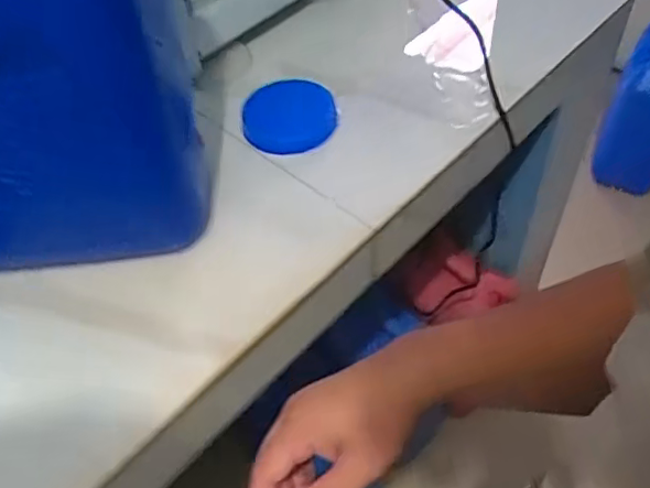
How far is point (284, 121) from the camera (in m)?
0.788
